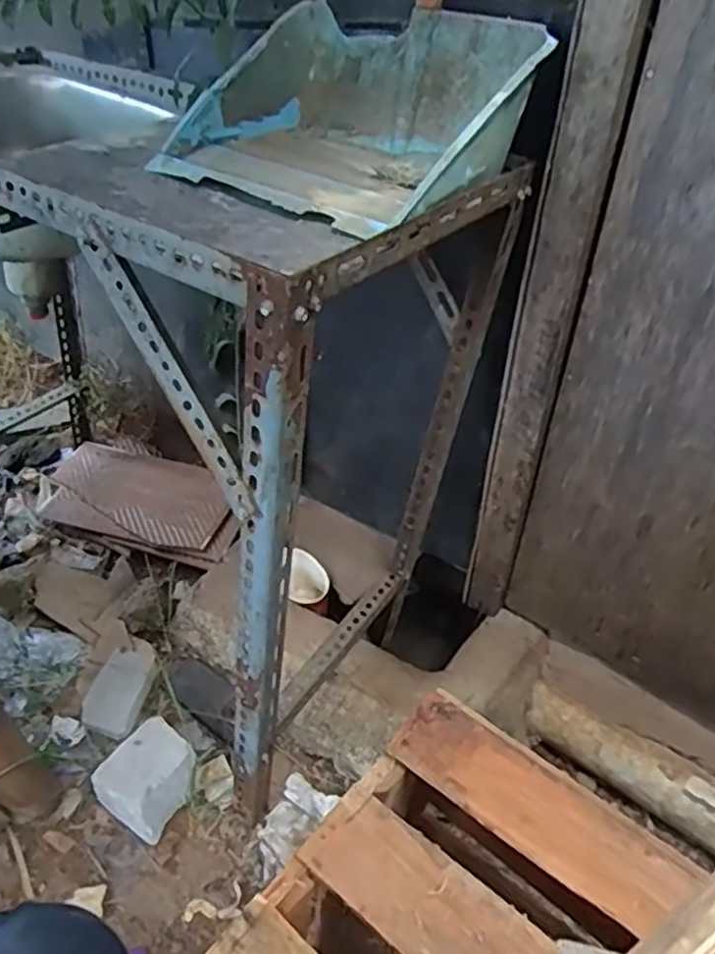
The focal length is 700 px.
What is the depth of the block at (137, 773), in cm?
96.6
